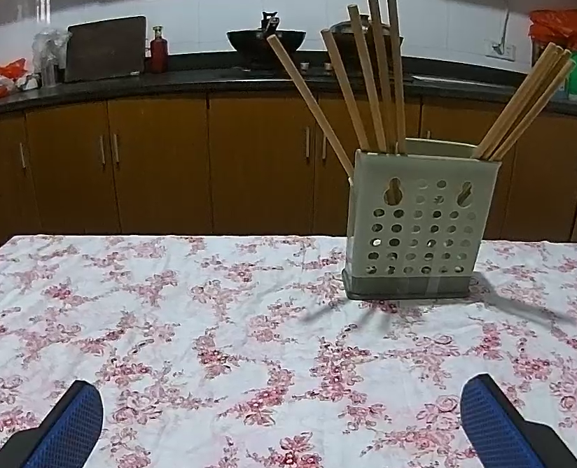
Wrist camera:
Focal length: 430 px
Q: Distance between the spot at pixel <78, 77> and the spot at pixel <64, 262> please
Answer in m.
A: 1.8
Q: Tell me how far into the scene the spot at pixel <64, 262> sits, measured from the camera. Answer in m.
A: 0.5
Q: What's the camera's distance to the spot at pixel <479, 46>? Answer in m.
A: 1.9
Q: What's the range from the camera to the spot at pixel <78, 77>? Answer in m.
A: 1.8
